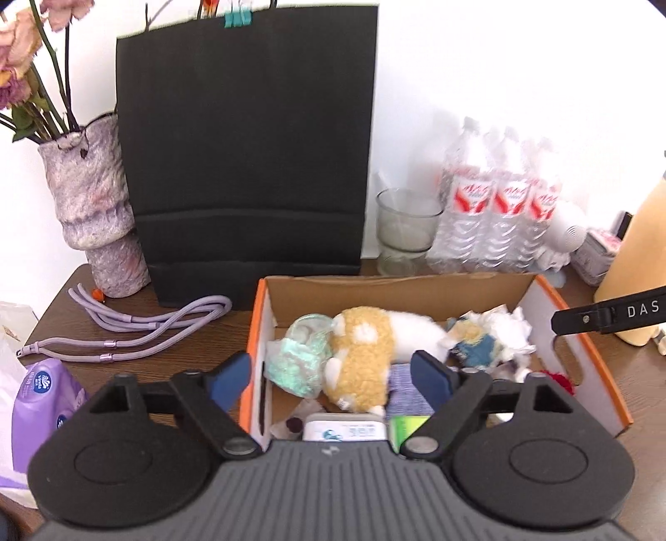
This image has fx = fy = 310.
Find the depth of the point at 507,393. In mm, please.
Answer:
81 millimetres
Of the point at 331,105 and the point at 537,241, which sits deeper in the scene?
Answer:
the point at 537,241
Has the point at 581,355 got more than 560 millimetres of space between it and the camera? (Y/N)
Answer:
N
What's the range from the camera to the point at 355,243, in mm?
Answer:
317 millimetres
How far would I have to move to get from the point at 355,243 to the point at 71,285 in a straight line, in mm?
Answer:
462 millimetres
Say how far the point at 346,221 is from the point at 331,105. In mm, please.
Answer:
114 millimetres
